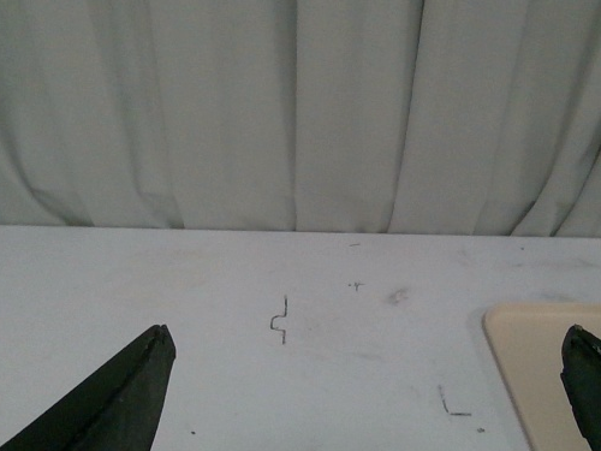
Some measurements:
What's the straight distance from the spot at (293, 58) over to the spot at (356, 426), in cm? 34.2 cm.
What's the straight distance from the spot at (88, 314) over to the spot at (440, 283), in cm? 37.3 cm.
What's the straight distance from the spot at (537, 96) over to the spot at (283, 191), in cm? 29.6 cm.
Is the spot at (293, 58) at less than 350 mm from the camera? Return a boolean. False
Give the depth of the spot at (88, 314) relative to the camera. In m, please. 0.489 m.
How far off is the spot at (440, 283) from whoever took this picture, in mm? 529 mm.
